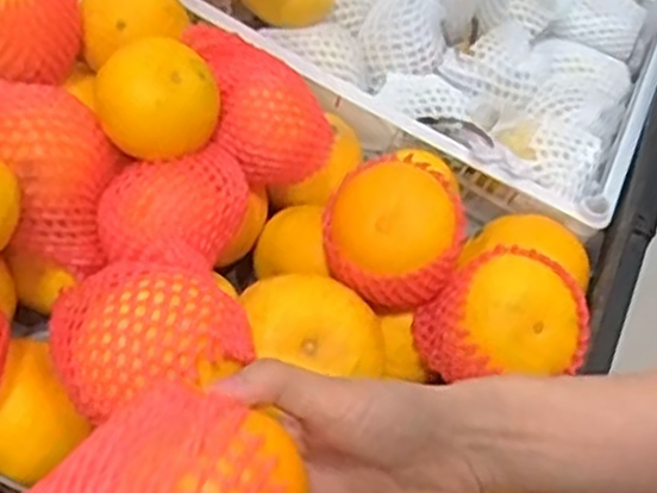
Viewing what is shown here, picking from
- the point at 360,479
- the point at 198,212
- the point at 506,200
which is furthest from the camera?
the point at 506,200

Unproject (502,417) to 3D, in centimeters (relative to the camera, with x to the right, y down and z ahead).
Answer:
(7.1, 7.0, 35.2)

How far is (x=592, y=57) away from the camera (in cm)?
70.0

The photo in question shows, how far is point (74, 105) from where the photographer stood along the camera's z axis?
1.628 ft

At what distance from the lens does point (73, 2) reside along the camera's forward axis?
20.21 inches

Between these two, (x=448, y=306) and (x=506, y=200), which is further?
(x=506, y=200)

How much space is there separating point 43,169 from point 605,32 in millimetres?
475

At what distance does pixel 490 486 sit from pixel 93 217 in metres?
0.27

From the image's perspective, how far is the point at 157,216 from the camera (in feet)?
1.55

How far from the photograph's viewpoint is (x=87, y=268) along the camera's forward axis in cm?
50.3

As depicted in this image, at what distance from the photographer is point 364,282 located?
50.6 centimetres

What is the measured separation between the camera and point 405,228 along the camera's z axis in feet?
1.64

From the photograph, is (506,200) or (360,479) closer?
(360,479)

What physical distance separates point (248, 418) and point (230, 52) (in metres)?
0.30

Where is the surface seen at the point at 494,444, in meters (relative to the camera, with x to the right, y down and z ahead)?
(0.067, 0.081, 0.350)

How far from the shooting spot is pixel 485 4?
651 millimetres

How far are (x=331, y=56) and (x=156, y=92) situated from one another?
18.8 cm

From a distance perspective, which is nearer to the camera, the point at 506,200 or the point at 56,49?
the point at 56,49

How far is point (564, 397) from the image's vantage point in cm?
35.8

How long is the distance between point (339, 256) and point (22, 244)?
0.18m

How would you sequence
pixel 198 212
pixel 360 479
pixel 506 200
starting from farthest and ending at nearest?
pixel 506 200, pixel 198 212, pixel 360 479

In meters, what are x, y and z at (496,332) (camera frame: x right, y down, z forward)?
(0.095, 0.049, 0.483)

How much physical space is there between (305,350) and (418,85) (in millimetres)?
257
